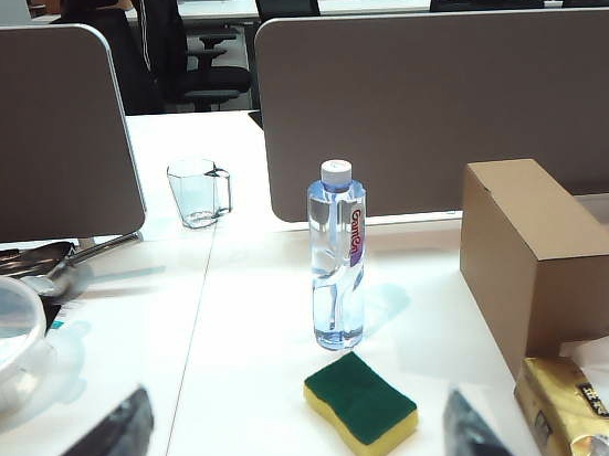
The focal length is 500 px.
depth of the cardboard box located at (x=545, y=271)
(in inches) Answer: 18.7 inches
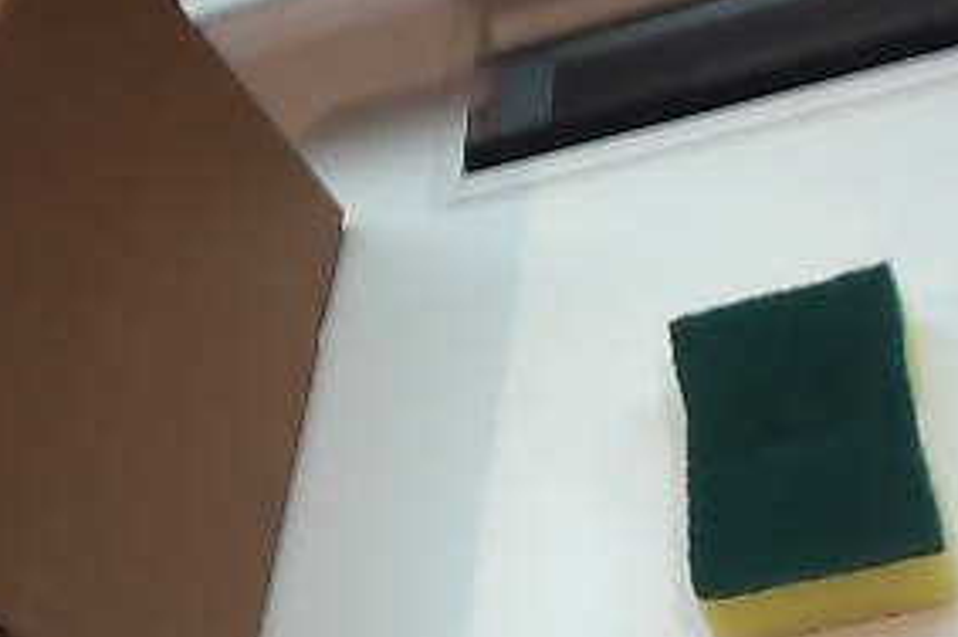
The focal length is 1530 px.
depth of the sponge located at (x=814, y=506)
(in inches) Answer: 16.7 inches
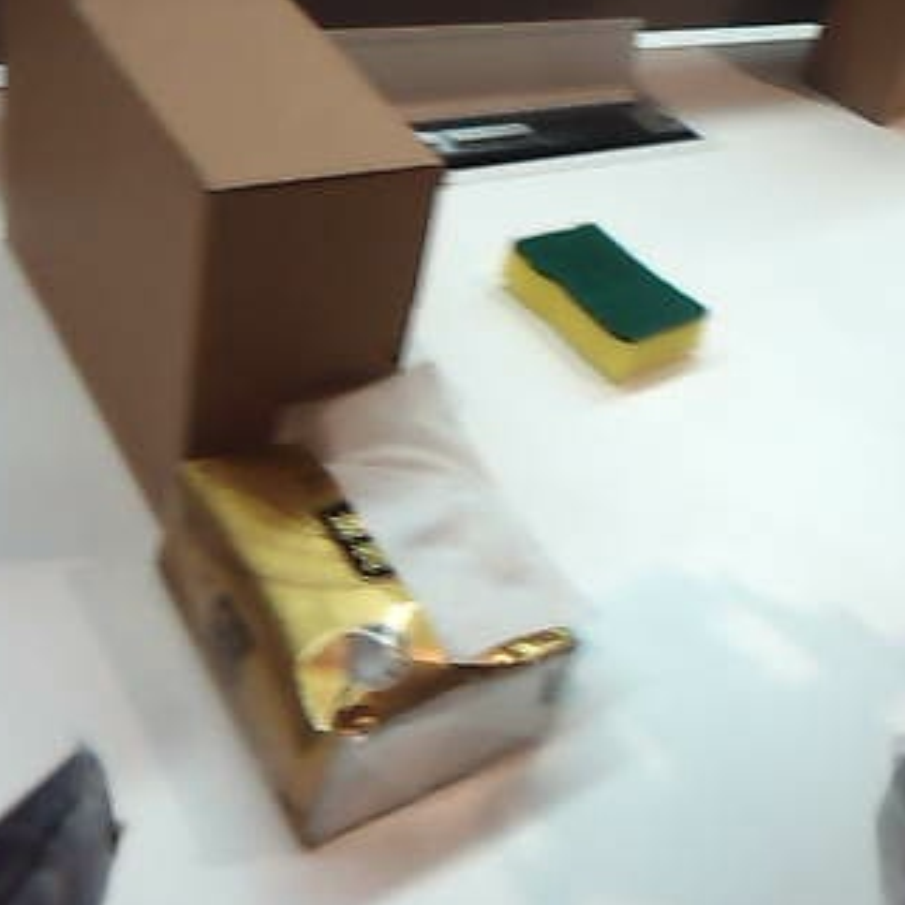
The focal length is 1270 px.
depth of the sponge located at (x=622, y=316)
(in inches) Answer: 27.3 inches
